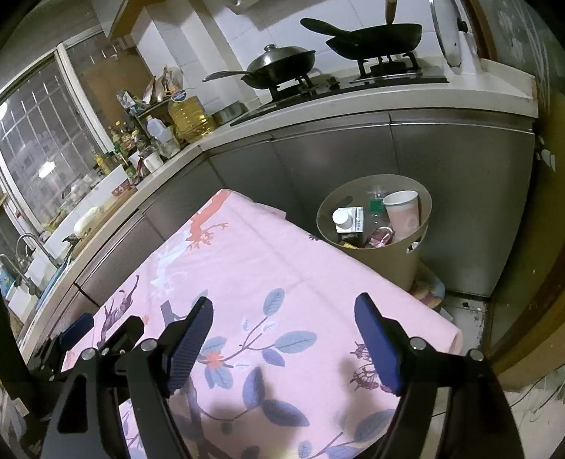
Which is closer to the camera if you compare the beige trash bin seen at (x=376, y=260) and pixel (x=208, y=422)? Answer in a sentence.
Of pixel (x=208, y=422) and the beige trash bin seen at (x=376, y=260), the one nearer the lens is pixel (x=208, y=422).
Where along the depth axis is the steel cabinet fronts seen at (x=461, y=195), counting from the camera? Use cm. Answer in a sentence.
Along the camera's viewing axis, the steel cabinet fronts seen at (x=461, y=195) is 43.2cm out.
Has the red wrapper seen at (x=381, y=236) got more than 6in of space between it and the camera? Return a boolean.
True
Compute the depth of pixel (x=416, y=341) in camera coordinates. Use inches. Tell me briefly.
Along the camera's viewing axis, pixel (x=416, y=341) is 2.8in out.
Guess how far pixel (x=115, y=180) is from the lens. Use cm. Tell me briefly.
From the viewpoint of this photo, pixel (x=115, y=180) is 99.8cm away.
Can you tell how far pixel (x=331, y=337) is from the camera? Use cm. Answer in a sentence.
Seen from the camera, pixel (x=331, y=337) lies at a depth of 21.7cm.
